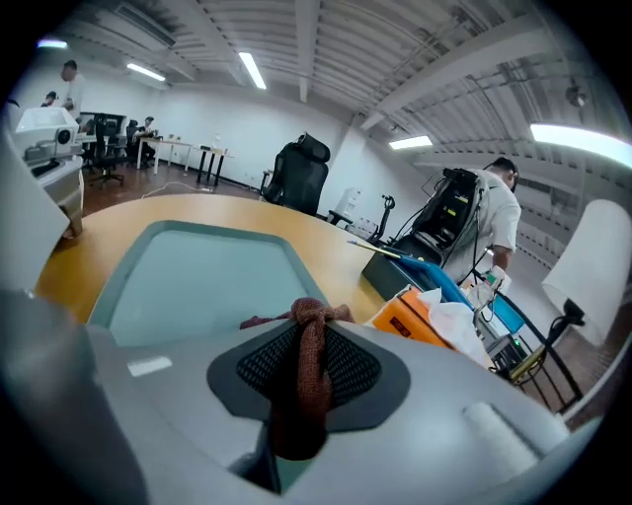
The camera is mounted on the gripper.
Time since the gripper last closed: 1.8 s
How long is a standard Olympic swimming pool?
A standard Olympic swimming pool is 50 metres long.
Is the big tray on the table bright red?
No, it's pale green.
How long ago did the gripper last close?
The gripper last closed 1.8 s ago.
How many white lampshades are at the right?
There is one white lampshade.
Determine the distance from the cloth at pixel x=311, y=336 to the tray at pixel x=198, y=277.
0.15 m
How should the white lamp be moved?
Hold it by its base or stem and keep it upright so the shade isn't crushed.
